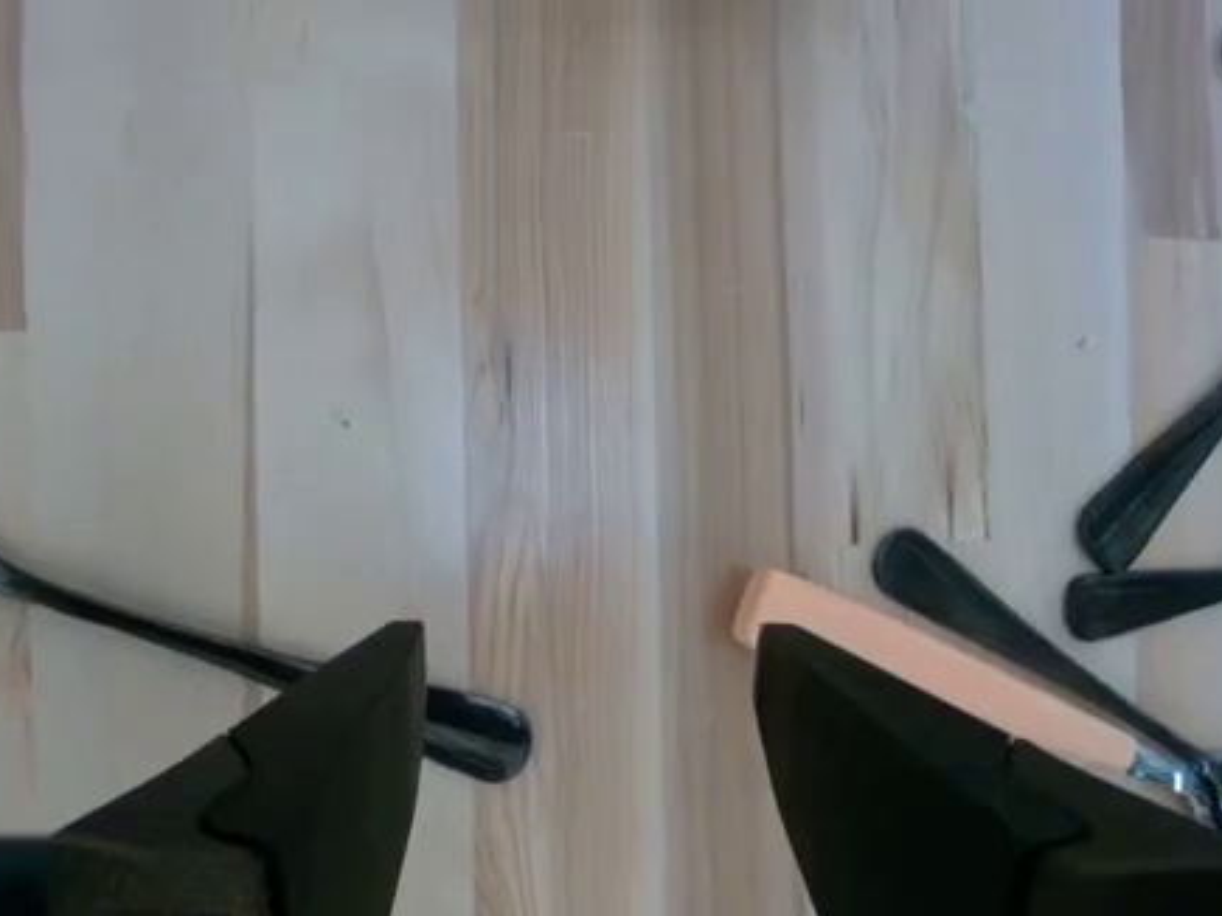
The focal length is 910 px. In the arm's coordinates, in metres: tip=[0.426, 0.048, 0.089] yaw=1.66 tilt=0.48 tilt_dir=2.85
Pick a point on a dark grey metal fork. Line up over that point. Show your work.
Dark grey metal fork: pixel (18, 583)
Spot straight below the gripper: (479, 629)
Error right in the image ≈ -0.092 m
Error up in the image ≈ 0.009 m
Image right, in the arm's axes = (cos(yaw), sin(yaw)) = (cos(1.66), sin(1.66)) = (-0.089, 0.996)
Image up, in the arm's axes = (-sin(yaw), cos(yaw)) = (-0.996, -0.089)
Move = error right × image right + error up × image up = -0.092 × (-0.089, 0.996) + 0.009 × (-0.996, -0.089) = (-0.001, -0.092) m
New position = tip + move = (0.426, 0.048) + (-0.001, -0.092) = (0.425, -0.044) m
Length of the move = √((-0.001)² + (-0.092)²) = 0.092 m
Already lined up (within 0.02 m)? 0.092 ≥ 0.02, so no
